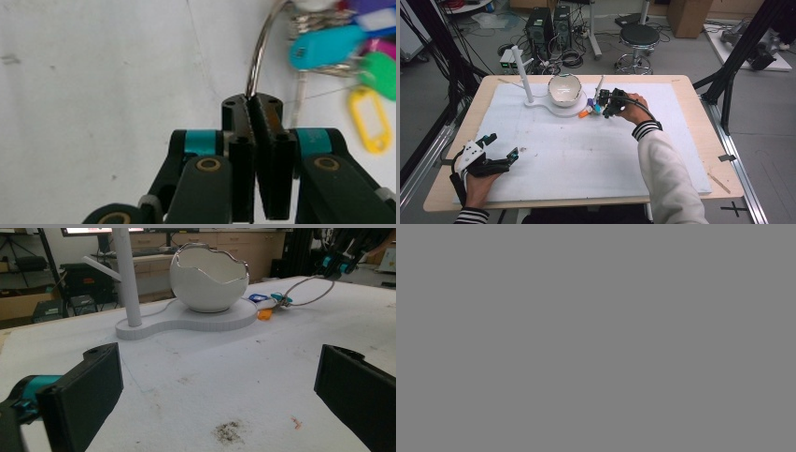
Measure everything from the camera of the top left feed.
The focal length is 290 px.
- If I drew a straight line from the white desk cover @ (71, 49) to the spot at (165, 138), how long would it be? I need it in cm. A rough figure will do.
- 7 cm
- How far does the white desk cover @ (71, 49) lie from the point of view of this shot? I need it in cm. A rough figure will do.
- 16 cm
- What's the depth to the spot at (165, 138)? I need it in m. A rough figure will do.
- 0.17 m
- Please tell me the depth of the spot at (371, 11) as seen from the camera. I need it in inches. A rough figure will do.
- 6 in
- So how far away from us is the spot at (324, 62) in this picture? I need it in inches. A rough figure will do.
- 6 in
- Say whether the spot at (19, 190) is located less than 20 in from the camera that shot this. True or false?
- true
